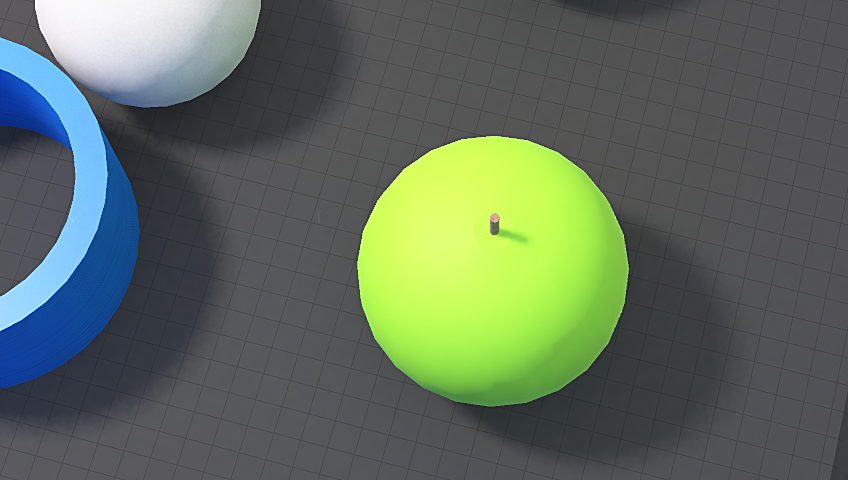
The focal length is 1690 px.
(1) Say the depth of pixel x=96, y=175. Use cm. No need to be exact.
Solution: About 47 cm
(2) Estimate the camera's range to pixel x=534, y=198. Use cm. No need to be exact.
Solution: About 44 cm
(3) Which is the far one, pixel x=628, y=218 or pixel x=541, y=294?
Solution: Pixel x=628, y=218
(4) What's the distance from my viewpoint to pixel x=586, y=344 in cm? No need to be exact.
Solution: About 45 cm
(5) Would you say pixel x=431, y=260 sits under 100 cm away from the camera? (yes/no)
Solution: Yes
